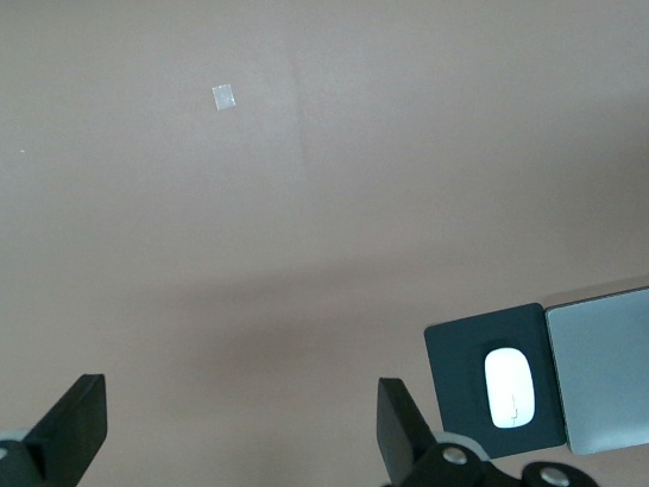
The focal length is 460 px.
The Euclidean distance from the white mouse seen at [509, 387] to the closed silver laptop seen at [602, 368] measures 127 millimetres.
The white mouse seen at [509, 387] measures 59 millimetres across.
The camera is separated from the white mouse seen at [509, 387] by 616 millimetres.
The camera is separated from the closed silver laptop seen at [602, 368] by 615 millimetres.
